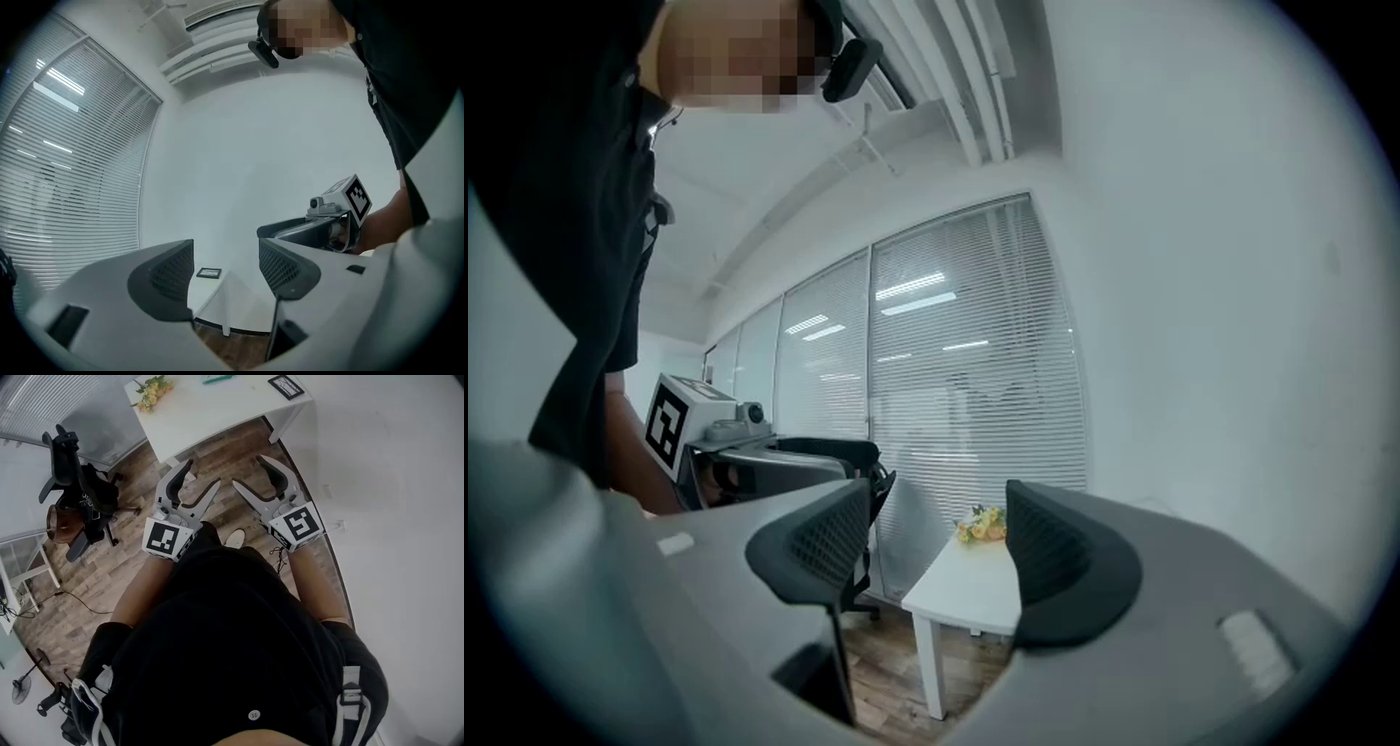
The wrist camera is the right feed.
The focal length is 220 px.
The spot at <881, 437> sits 125 centimeters from the camera.
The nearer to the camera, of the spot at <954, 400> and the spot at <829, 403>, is the spot at <954, 400>.
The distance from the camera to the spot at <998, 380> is 104 centimeters.
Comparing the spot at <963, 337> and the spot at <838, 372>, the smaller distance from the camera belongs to the spot at <963, 337>.
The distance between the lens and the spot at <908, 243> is 137 centimeters.
